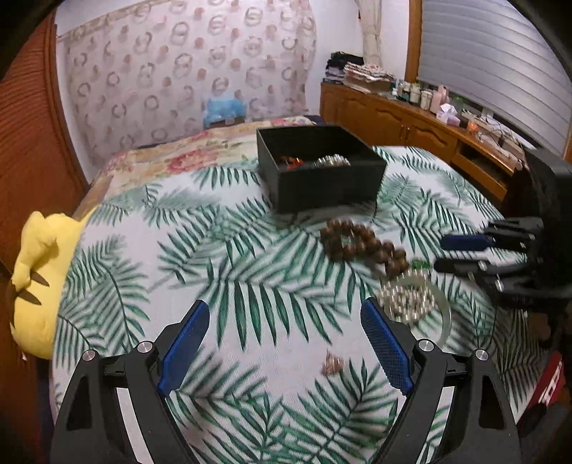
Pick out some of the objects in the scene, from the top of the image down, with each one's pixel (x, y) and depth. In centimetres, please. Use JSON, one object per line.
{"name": "pink bottle", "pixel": [437, 99], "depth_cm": 98.8}
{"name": "wooden cabinet", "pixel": [330, 101], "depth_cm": 179.1}
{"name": "wooden cabinet", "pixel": [353, 115], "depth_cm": 158.2}
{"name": "wooden cabinet", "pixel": [388, 125], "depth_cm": 127.9}
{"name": "wooden cabinet", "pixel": [419, 134], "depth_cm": 107.0}
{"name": "black open box", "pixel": [305, 187], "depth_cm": 21.5}
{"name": "brown wooden bead bracelet", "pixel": [345, 240], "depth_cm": 20.3}

